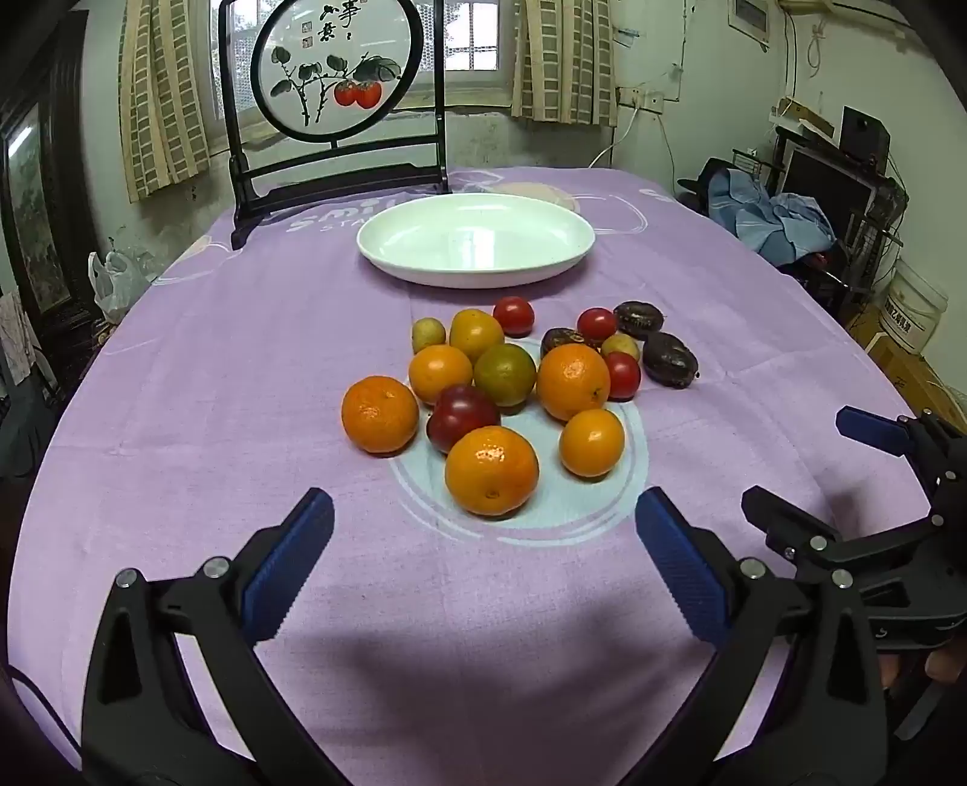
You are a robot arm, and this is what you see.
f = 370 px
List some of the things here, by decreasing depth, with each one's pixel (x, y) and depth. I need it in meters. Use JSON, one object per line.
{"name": "white oval plate", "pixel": [475, 240], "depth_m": 0.407}
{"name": "red cherry tomato", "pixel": [368, 94], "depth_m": 0.400}
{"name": "red cherry tomato", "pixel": [346, 92], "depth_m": 0.397}
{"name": "dark brown dried fruit", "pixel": [636, 319], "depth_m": 0.276}
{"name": "red cherry tomato", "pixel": [515, 315], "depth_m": 0.272}
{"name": "red cherry tomato", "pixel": [596, 324], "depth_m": 0.264}
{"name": "small yellow-green fruit", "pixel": [426, 332], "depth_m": 0.257}
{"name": "dark brown dried fruit", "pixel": [553, 338], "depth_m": 0.248}
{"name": "orange fruit", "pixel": [472, 332], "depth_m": 0.242}
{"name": "dark brown dried fruit", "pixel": [666, 361], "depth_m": 0.233}
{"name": "red cherry tomato", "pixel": [625, 372], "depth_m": 0.224}
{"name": "orange fruit", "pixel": [434, 369], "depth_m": 0.216}
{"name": "orange fruit", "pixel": [572, 379], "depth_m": 0.201}
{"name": "orange fruit", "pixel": [379, 414], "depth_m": 0.190}
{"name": "orange fruit", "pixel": [591, 443], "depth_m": 0.179}
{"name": "orange fruit", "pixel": [493, 470], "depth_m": 0.158}

